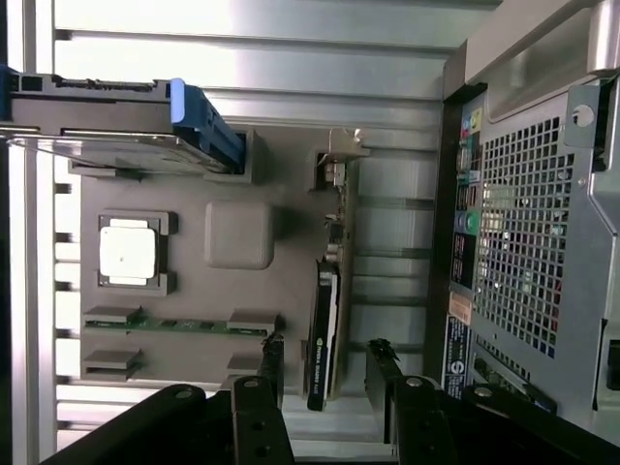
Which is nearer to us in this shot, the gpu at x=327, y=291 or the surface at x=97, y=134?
surface at x=97, y=134
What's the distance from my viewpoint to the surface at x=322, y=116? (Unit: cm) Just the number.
30.0
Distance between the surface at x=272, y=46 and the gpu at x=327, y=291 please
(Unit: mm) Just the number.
197
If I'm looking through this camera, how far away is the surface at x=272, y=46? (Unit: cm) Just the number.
29.6
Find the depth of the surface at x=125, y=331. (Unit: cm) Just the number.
27.9
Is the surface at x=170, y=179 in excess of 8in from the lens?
yes
